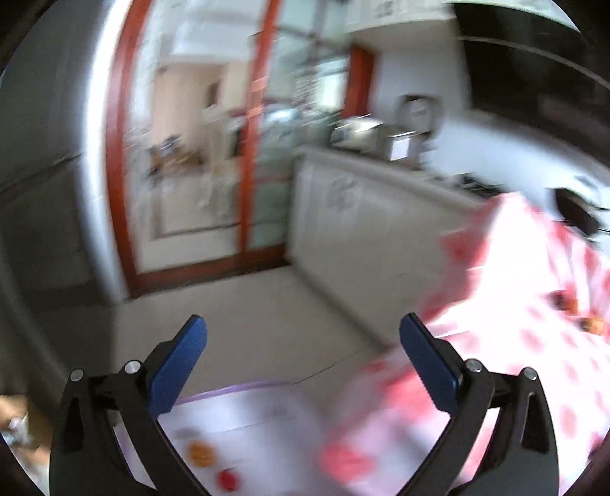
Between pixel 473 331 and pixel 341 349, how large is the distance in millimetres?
852

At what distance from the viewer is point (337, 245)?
111.2 cm

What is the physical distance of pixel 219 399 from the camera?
248mm

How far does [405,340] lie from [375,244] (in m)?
0.85

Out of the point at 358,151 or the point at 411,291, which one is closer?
the point at 411,291

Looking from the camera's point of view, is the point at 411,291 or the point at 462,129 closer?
the point at 411,291

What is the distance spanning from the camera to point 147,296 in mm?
1103

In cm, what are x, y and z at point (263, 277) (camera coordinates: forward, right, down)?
(143.8, -25.6, 16.0)

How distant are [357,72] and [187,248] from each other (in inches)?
68.47

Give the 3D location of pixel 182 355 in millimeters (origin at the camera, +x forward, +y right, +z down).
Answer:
(79, -49, 42)

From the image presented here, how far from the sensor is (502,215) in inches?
9.33

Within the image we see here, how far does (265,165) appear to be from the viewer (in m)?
1.33

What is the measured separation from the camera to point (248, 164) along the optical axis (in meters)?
1.24

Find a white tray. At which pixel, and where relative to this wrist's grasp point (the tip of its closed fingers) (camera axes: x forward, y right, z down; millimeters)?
(244, 427), offset (156, -95, 243)

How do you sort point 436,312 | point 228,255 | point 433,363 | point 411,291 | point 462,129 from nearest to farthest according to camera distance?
point 433,363 < point 436,312 < point 411,291 < point 462,129 < point 228,255

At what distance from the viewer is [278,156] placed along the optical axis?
4.411 feet

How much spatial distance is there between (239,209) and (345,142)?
73.4 centimetres

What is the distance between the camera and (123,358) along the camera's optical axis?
72.2 cm
